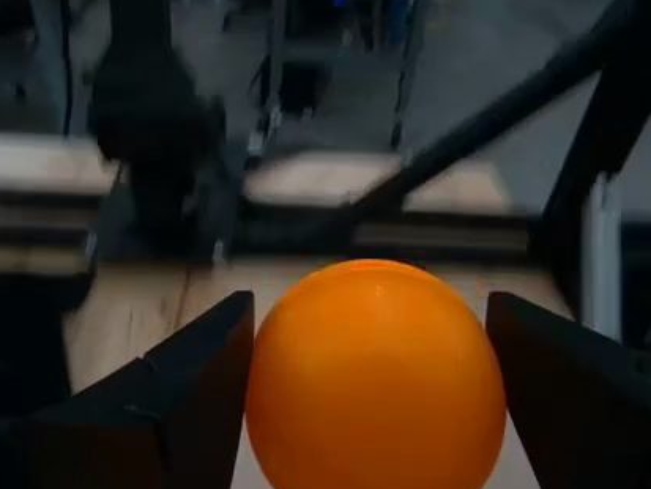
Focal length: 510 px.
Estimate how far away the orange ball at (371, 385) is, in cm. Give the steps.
Physical size ≈ 4.6 cm
Edges: (249, 385), (502, 385)
Apparent size = 502 − 249 = 253 px
Depth = focal length × physical size ÷ apparent size = 510 × 4.6 ÷ 253 = 9.3 cm
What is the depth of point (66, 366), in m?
0.355
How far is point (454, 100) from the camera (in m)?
2.881
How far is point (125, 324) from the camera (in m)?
0.394
